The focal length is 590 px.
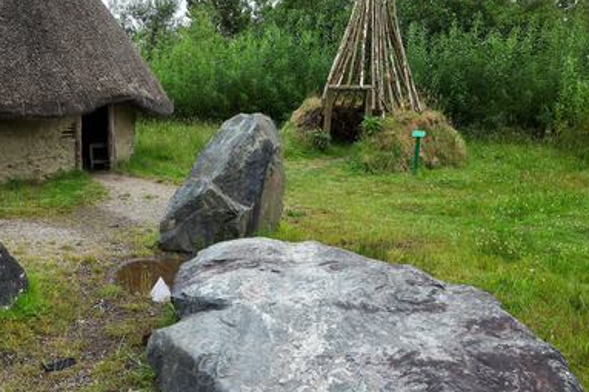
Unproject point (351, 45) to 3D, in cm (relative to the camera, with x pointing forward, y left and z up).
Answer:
(1436, -125, 354)

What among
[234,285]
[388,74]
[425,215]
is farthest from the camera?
[388,74]

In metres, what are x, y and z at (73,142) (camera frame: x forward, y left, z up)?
(9.43, 3.70, 0.91)

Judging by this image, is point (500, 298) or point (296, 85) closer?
point (500, 298)

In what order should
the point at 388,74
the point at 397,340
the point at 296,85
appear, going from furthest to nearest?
the point at 296,85, the point at 388,74, the point at 397,340

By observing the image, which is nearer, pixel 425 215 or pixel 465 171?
pixel 425 215

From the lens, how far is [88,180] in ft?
30.1

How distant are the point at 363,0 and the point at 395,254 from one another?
9.80 meters

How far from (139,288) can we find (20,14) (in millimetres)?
5912

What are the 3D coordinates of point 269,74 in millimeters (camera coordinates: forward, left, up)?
(16015, 720, 3260)

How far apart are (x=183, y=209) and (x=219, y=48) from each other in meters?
12.5

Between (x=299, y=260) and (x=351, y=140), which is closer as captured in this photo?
(x=299, y=260)

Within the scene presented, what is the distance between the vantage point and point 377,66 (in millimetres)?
13665

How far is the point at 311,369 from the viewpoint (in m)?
2.56

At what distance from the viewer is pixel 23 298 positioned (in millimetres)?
4393

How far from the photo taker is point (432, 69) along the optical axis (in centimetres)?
1557

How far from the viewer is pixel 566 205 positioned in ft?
27.8

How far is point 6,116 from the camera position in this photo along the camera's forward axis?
7.98 metres

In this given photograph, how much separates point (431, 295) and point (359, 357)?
77 cm

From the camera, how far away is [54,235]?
6.38 metres

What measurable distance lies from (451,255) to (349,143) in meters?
8.61

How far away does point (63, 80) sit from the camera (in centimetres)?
850

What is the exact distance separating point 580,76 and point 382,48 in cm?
449
